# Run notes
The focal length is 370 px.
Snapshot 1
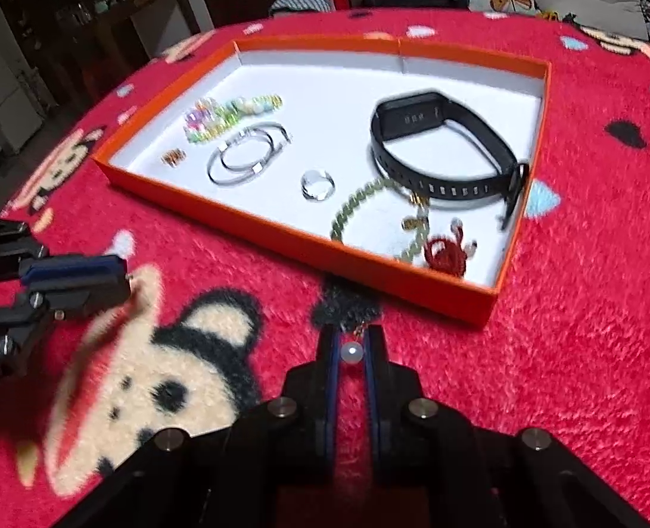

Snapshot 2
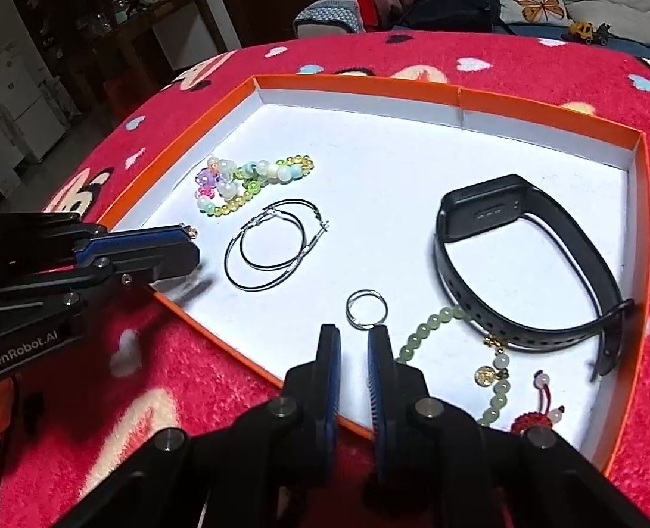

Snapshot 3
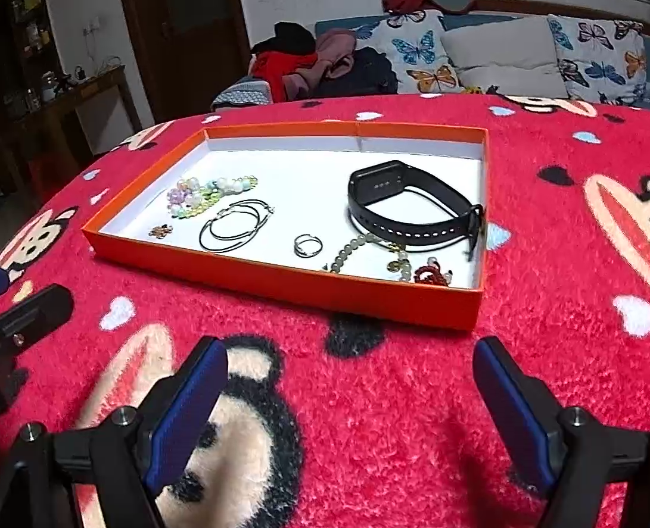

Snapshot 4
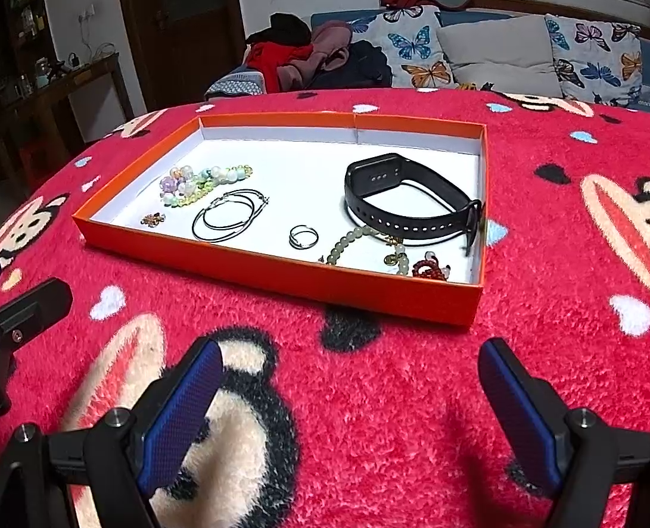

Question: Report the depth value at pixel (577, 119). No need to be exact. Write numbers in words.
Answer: three hundred thirty-nine millimetres

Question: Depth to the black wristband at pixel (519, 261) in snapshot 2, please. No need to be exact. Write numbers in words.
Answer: one hundred forty-eight millimetres

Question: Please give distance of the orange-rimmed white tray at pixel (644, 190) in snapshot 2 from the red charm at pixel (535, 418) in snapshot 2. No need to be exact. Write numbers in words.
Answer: one hundred eighteen millimetres

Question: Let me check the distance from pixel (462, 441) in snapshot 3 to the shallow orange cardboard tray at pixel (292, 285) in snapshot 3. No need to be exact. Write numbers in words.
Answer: one hundred eleven millimetres

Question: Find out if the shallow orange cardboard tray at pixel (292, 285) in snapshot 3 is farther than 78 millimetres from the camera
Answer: yes

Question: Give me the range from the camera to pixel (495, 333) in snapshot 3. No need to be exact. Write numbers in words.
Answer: one hundred sixty-eight millimetres

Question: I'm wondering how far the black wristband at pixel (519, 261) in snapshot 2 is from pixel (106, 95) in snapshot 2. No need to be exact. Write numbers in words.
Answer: two thousand nine hundred seventy-three millimetres

